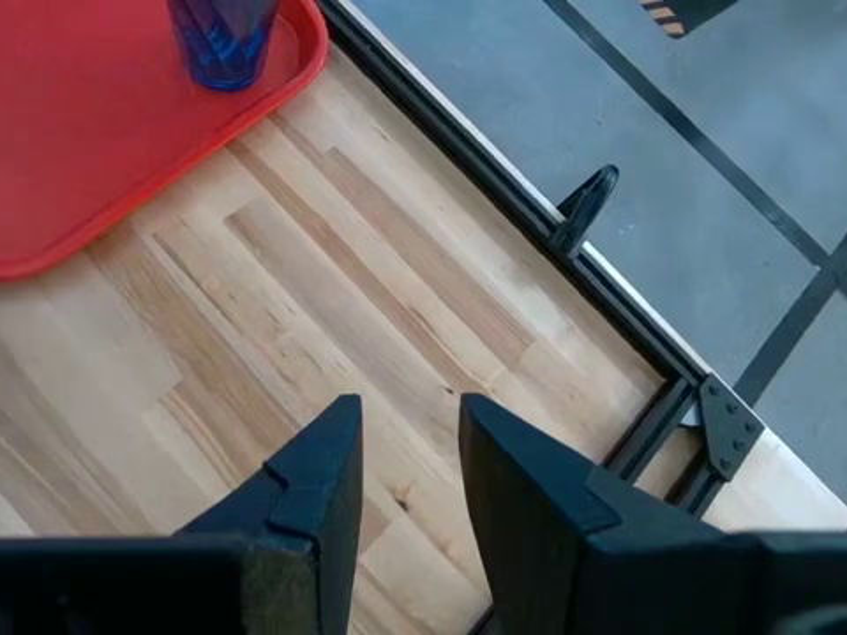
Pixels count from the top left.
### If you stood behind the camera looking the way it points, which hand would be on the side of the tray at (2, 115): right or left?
Left.

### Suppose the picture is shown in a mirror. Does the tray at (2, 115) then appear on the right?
Yes.

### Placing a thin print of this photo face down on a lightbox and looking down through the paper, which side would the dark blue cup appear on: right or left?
Right.

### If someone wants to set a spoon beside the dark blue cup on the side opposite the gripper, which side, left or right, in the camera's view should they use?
Left.

